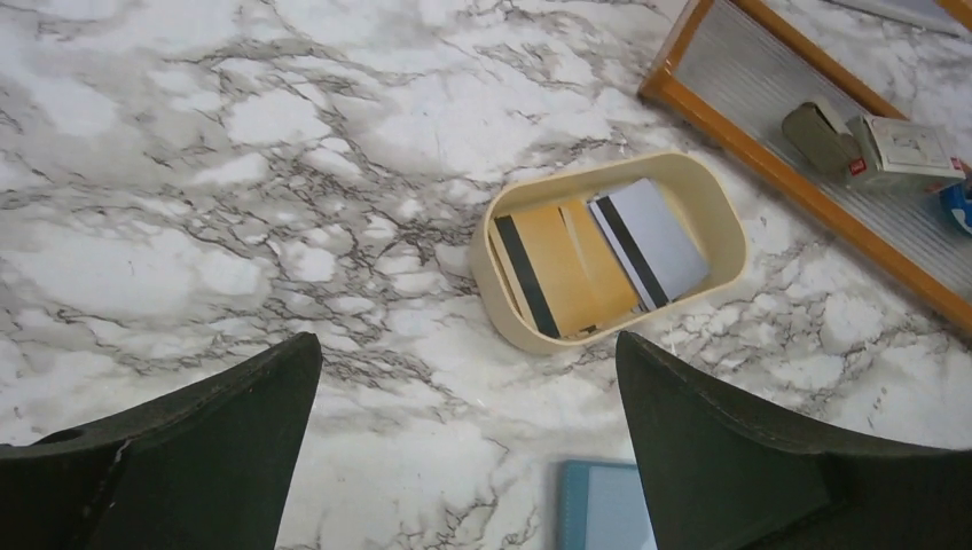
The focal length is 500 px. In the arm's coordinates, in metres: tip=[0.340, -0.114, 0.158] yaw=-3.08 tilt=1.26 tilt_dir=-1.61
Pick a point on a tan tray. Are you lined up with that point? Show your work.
Tan tray: at (683, 177)
Spot straight below the gripper: (396, 405)
Error right in the image ≈ 0.194 m
Error up in the image ≈ 0.166 m
Image right, in the arm's axes = (cos(yaw), sin(yaw)) = (cos(-3.08), sin(-3.08)) = (-0.998, -0.062)
Image up, in the arm's axes = (-sin(yaw), cos(yaw)) = (0.062, -0.998)
Move = error right × image right + error up × image up = 0.194 × (-0.998, -0.062) + 0.166 × (0.062, -0.998) = (-0.183, -0.178) m
Target = tip + move = (0.340, -0.114) + (-0.183, -0.178) = (0.157, -0.292) m
Distance to move = √((-0.183)² + (-0.178)²) = 0.255 m
Lined up (within 0.02 m)? 0.255 ≥ 0.02, so no
